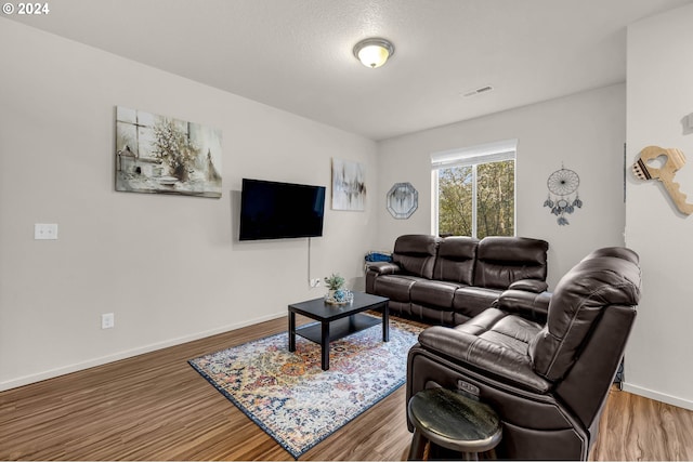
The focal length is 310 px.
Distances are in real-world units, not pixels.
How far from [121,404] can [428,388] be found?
2012mm

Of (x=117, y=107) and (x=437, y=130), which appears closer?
(x=117, y=107)

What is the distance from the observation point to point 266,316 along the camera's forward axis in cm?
383

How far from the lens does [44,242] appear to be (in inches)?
93.8

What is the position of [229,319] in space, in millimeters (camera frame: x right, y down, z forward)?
(-1319, 997, 3486)

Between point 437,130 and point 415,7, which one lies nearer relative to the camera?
point 415,7

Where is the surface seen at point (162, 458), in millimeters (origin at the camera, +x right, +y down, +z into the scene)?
(-939, 1163, 1588)

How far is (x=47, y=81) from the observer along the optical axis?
7.80 feet

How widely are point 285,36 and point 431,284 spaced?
9.59 ft

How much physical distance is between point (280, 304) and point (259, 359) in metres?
1.29

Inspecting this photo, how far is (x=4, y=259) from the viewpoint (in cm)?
223

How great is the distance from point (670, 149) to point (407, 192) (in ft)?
10.4

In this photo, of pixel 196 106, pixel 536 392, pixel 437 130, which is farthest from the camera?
pixel 437 130

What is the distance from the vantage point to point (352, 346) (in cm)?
301

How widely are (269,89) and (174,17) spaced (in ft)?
3.99

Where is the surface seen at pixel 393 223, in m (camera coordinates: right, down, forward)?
(0.79, -0.13, 5.22)

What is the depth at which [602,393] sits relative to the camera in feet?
3.93

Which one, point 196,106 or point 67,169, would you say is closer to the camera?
point 67,169

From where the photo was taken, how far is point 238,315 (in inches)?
140

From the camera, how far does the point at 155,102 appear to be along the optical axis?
2.91m

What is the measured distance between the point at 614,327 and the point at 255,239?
3165mm

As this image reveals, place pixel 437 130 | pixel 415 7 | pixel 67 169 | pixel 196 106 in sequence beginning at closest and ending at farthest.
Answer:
pixel 415 7
pixel 67 169
pixel 196 106
pixel 437 130

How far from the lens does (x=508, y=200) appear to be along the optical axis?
4.13 metres
